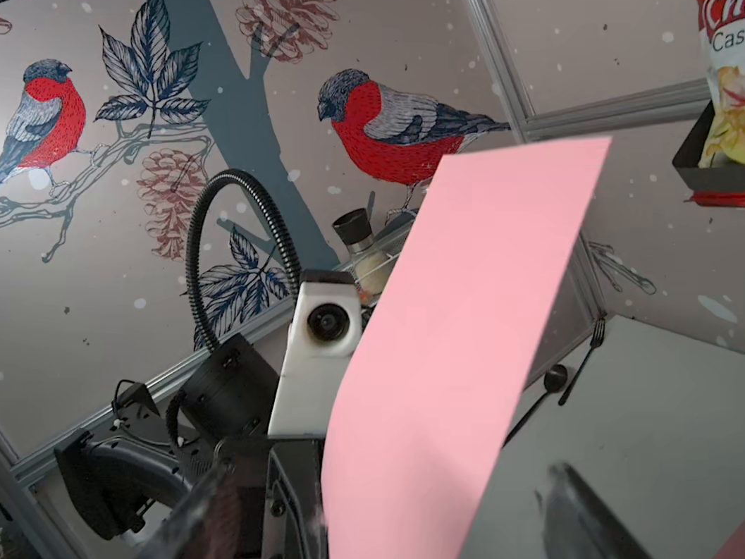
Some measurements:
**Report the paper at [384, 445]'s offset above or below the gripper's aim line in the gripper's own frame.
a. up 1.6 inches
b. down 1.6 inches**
b. down 1.6 inches

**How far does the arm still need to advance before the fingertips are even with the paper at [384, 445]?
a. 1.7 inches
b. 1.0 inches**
a. 1.7 inches

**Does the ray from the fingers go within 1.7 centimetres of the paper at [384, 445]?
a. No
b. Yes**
a. No

